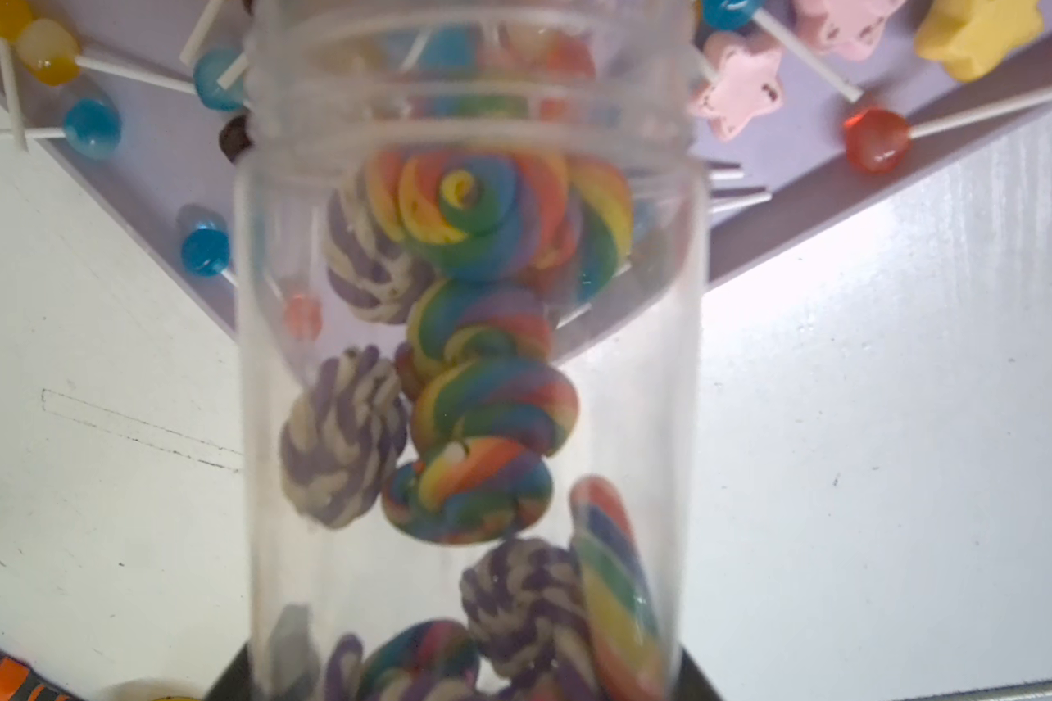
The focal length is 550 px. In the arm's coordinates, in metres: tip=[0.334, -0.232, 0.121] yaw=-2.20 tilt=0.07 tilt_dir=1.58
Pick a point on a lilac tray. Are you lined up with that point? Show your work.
Lilac tray: pixel (156, 176)
Spot straight below the gripper: (482, 317)
Gap right in the image ≈ -0.102 m
Gap up in the image ≈ 0.045 m
Image right, in the arm's axes = (cos(yaw), sin(yaw)) = (cos(-2.20), sin(-2.20)) = (-0.589, -0.808)
Image up, in the arm's axes = (-sin(yaw), cos(yaw)) = (0.808, -0.589)
Move = gap right × image right + gap up × image up = -0.102 × (-0.589, -0.808) + 0.045 × (0.808, -0.589) = (0.096, 0.056) m
Goal = tip + move = (0.334, -0.232) + (0.096, 0.056) = (0.430, -0.176) m
Distance to move = √(0.096² + 0.056²) = 0.111 m
Lined up (within 0.02 m)? 0.111 ≥ 0.02, so no
